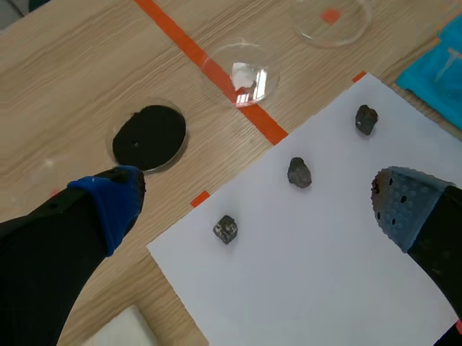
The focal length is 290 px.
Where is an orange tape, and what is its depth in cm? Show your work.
Location: (196, 202)
Edges: (192, 205), (207, 192)
Size in pixels = √((207 − 192)² + (205 − 192)²) = 20 px
Actual size ≈ 2.0 cm
Depth = focal length × actual size / size in pixels = 290 × 2.0 / 20 = 29.0 cm
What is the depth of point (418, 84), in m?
0.281
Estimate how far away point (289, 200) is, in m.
0.268
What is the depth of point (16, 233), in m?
0.059
